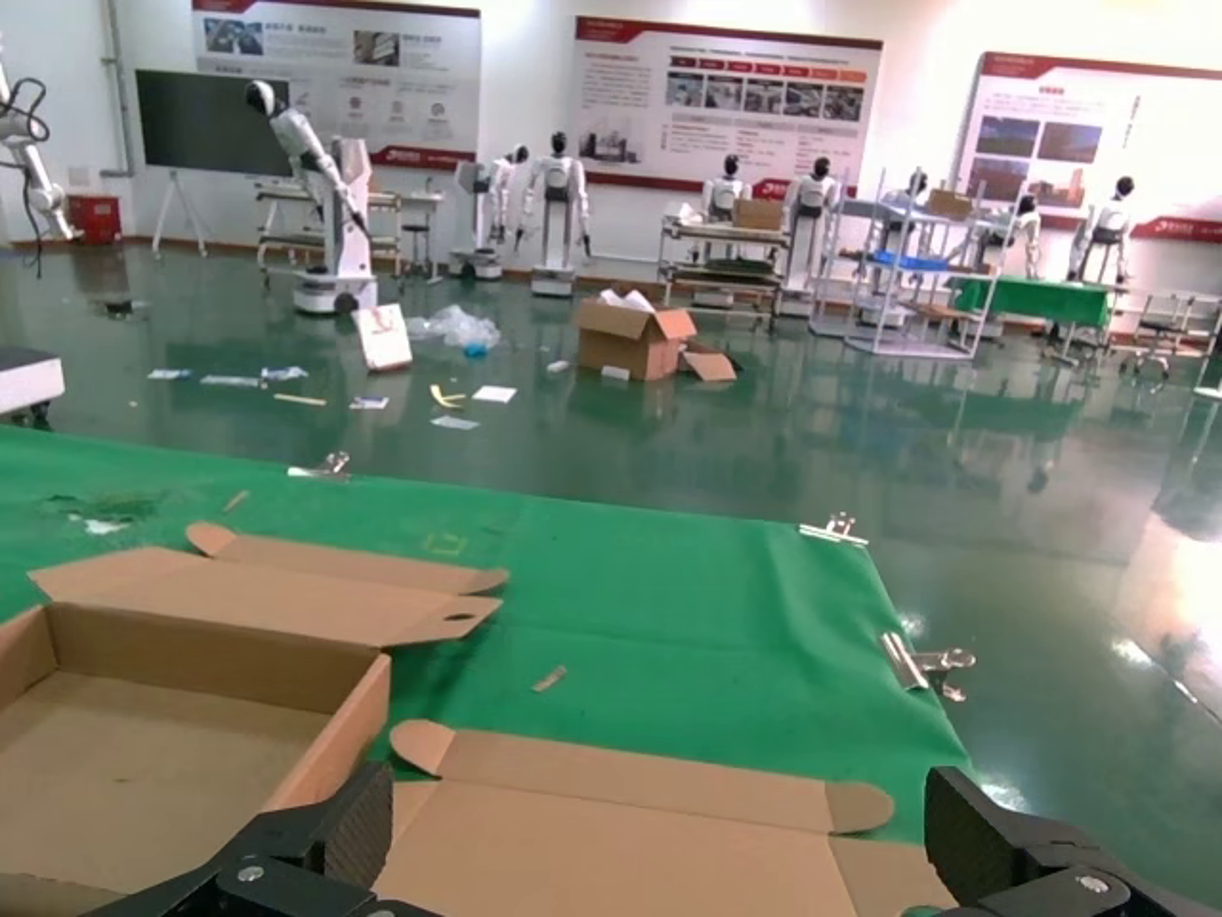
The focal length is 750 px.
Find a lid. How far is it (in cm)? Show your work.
Pixel: (631, 784)
Endpoints: (393, 745), (893, 815)
Apparent span = √((893 − 393)² + (815 − 745)²) = 505 px
Physical span ≈ 30.3 cm
Depth = focal length × physical span / apparent span = 750 × 30.3 / 505 = 45.0 cm
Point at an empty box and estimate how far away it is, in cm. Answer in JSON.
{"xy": [155, 747], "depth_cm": 44.6}
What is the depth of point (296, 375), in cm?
391.2
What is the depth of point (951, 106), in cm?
580.9
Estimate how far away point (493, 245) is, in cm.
638.4
